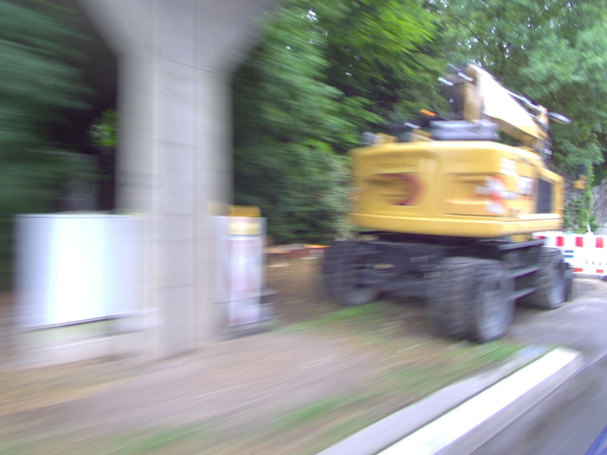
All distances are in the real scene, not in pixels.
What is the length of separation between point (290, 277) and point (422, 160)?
3.47m

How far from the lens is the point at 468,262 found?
5283 mm

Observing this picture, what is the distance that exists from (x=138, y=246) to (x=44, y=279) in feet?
3.01

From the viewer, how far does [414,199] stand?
5717mm

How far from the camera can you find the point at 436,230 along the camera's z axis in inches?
219

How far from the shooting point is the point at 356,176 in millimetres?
6754

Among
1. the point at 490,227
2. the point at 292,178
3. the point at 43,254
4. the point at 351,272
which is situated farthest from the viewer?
the point at 292,178

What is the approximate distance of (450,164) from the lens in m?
5.46

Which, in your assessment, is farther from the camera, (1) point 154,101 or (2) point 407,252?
(2) point 407,252

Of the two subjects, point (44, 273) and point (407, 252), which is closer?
point (44, 273)

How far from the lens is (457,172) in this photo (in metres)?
5.46

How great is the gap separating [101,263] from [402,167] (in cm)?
400

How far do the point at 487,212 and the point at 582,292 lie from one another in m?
4.50

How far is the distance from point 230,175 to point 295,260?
2.25 meters

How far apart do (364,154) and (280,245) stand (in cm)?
439

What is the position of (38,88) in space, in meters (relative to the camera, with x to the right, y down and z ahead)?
(-2.38, -1.20, 3.62)

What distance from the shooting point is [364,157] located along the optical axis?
6373 millimetres

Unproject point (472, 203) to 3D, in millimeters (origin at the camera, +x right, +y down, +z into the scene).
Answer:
(2205, -305, 5447)

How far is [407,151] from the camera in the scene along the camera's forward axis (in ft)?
18.8

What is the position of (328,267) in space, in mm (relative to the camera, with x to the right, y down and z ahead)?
(406, 603, 6632)

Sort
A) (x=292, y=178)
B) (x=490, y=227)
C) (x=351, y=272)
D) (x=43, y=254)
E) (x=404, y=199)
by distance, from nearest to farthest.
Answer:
(x=43, y=254)
(x=490, y=227)
(x=404, y=199)
(x=351, y=272)
(x=292, y=178)

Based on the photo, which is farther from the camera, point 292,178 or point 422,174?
point 292,178

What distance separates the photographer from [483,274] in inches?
200
